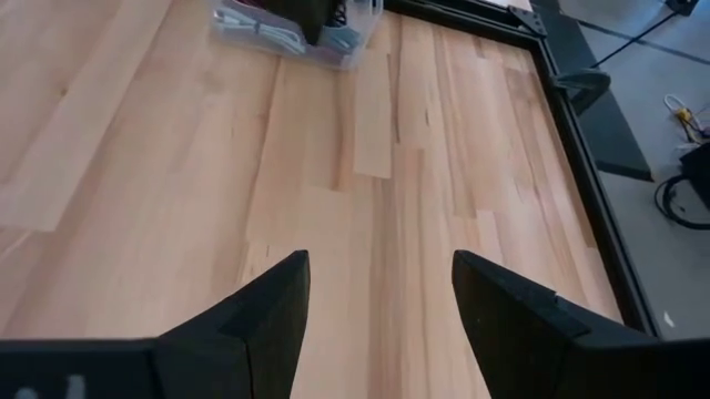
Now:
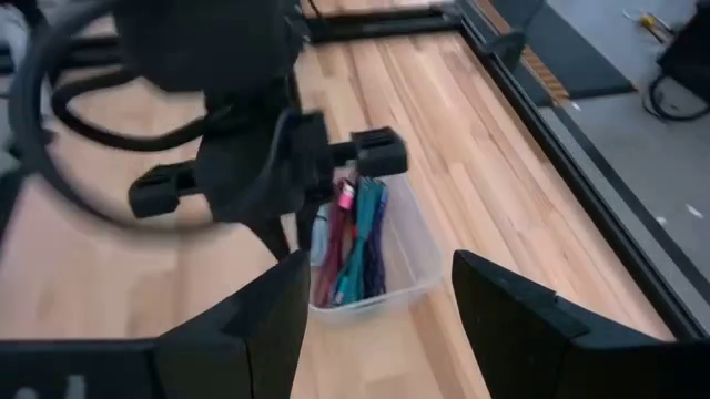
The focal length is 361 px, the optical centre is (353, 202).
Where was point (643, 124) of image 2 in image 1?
[649, 217]
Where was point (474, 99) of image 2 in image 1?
[527, 135]
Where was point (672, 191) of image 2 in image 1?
[655, 293]
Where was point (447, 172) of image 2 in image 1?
[472, 217]
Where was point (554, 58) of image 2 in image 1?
[586, 120]
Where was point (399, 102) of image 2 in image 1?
[439, 107]
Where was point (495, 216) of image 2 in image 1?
hidden
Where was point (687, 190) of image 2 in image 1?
[669, 296]
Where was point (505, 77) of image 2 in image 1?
[571, 122]
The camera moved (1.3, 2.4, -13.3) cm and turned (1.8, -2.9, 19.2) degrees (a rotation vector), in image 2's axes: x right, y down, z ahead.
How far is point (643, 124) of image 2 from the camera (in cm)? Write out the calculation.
In image 1: (649, 217)
Lens distortion: small
With the camera's turn undone = (649, 217) rotated by (-1.8, 2.9, -19.2) degrees = (669, 124)
Shift in x = 669 - 643 = 26 px
Pixels from centre = 669 - 353 = 316 px
Depth = (focal length · move right - pixels from centre · move ahead) / shift = (361 · 1.3 - 316 · (-13.3)) / 26 = (469.3 - (-4202.8)) / 26 = 4672.1 / 26 = 179.7 cm
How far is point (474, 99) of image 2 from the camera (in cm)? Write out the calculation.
In image 1: (527, 135)
Lens distortion: small
With the camera's turn undone = (527, 135) rotated by (-1.8, 2.9, -19.2) degrees = (518, 88)
Shift in x = 518 - 474 = 44 px
Pixels from centre = 518 - 353 = 165 px
Depth = (focal length · move right - pixels from centre · move ahead) / shift = (361 · 1.3 - 165 · (-13.3)) / 44 = (469.3 - (-2194.5)) / 44 = 2663.8 / 44 = 60.5 cm
